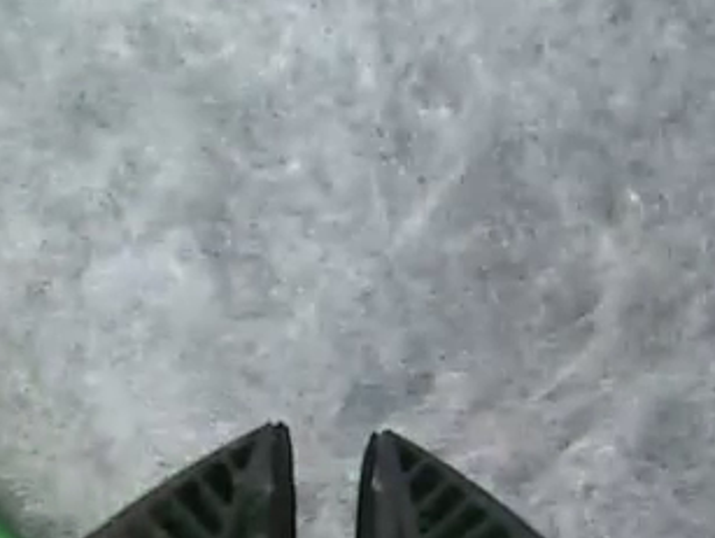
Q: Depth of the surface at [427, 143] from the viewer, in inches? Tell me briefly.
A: From the viewpoint of this photo, the surface at [427, 143] is 6.7 in away.
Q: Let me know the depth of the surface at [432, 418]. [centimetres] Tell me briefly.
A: The depth of the surface at [432, 418] is 16.8 cm.
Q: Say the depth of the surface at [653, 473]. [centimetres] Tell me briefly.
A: Seen from the camera, the surface at [653, 473] lies at a depth of 17.0 cm.
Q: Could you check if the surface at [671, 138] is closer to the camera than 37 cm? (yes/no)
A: Yes
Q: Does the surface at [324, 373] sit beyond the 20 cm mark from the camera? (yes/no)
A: No
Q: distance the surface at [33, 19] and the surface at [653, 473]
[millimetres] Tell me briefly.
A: Going straight from the surface at [33, 19] to the surface at [653, 473] covers 123 mm.
